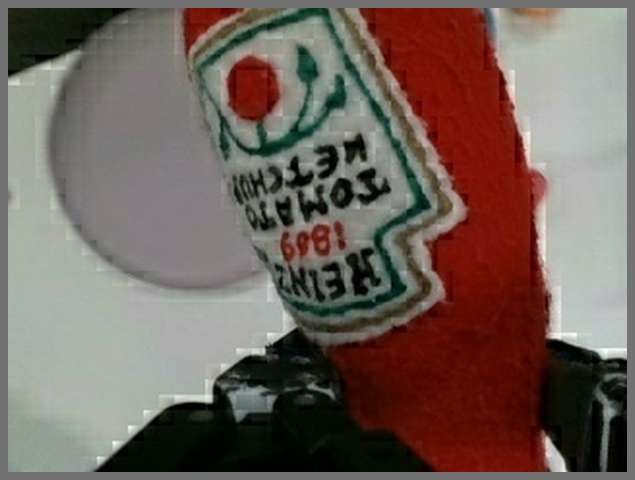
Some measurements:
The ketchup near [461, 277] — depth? Approximately 12.5 centimeters
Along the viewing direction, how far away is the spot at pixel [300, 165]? Approximately 11.9 centimeters
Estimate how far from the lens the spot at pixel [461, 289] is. Approximately 12.6 centimeters
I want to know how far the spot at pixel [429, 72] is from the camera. Approximately 11.4 centimeters
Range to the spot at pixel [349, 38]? Approximately 11.2 centimeters
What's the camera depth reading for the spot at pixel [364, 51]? Approximately 11.2 centimeters
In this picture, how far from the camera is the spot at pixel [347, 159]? Approximately 11.7 centimeters
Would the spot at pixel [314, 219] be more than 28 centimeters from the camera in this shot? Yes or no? No
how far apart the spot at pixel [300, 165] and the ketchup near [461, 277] Approximately 4.1 centimeters
